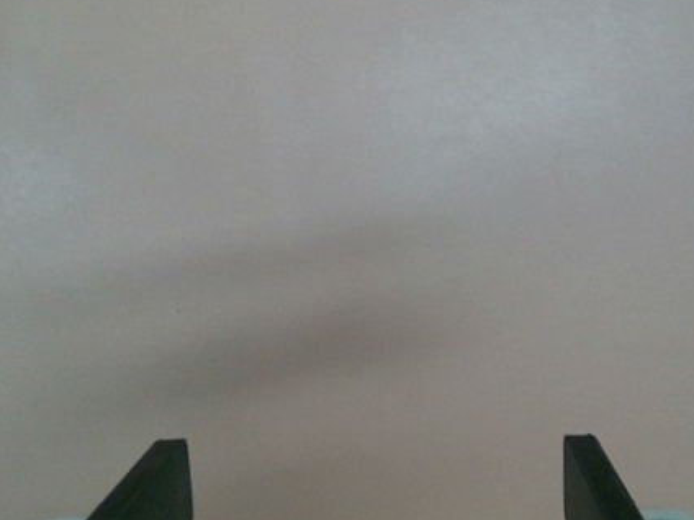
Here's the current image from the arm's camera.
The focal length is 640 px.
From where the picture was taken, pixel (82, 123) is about 612 millimeters away.
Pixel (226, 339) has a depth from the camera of 631 millimeters.
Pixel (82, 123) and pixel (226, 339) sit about 243 millimeters from each other.
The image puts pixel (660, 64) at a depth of 546 millimeters.
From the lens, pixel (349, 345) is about 620 millimeters away.
